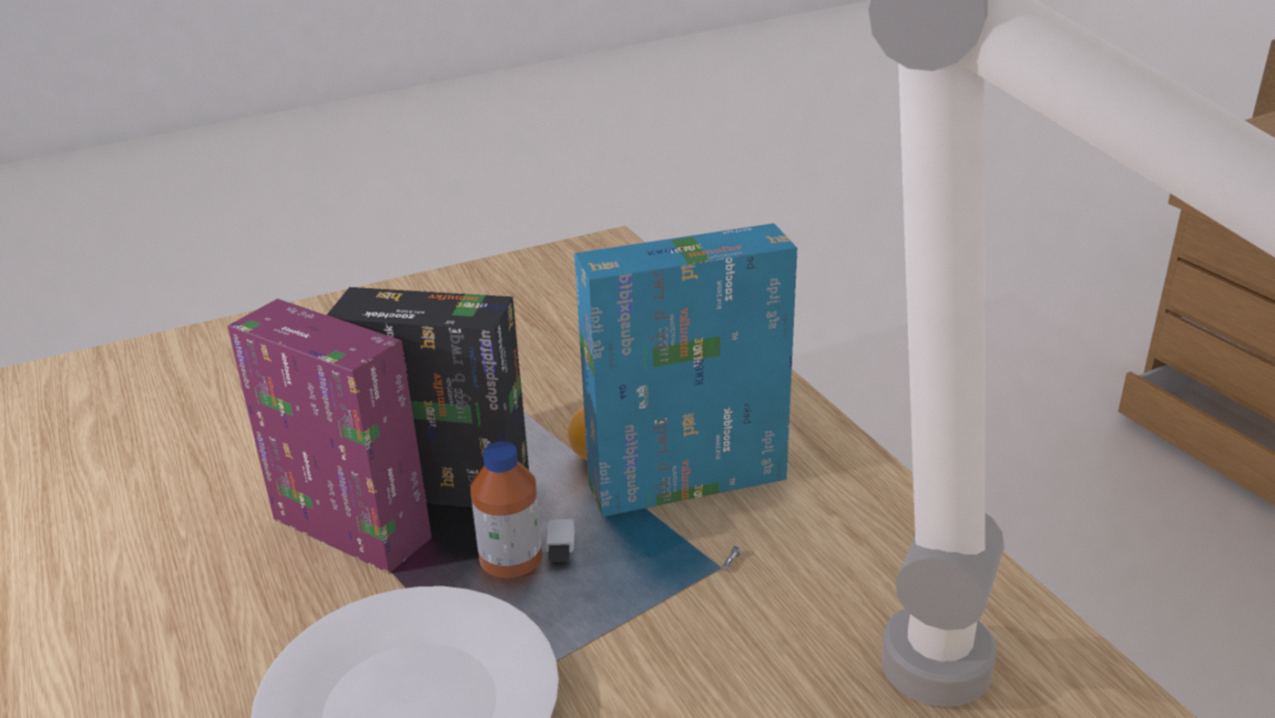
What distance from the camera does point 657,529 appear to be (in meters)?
1.15

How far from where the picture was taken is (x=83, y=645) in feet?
3.41

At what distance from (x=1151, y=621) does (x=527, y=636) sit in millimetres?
1329

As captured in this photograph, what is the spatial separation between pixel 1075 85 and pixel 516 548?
64.0cm

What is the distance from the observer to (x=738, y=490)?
3.949 feet

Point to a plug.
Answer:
(559, 539)

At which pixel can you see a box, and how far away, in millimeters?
(686,364), 1108 millimeters

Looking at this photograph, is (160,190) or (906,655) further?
(160,190)

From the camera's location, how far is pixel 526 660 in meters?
0.99

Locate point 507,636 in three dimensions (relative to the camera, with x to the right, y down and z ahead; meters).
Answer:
(-0.112, 0.239, 1.013)

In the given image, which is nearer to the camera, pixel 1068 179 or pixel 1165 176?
pixel 1165 176

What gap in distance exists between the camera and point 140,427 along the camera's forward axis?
1.33m

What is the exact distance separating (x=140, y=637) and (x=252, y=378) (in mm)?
248

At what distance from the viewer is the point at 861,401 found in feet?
8.24

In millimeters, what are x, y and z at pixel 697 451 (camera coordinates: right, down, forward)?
(59, 91, 1163)

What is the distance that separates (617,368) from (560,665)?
0.888 feet

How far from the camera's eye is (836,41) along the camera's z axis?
4764 mm

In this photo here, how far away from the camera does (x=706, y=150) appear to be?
3777mm

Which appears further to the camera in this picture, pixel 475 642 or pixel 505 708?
pixel 475 642
